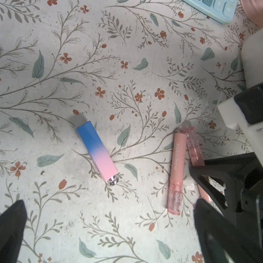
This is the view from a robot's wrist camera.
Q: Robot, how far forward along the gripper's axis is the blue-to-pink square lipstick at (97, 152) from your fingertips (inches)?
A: 3.8 inches
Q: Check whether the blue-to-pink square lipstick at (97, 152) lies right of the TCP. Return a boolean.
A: False
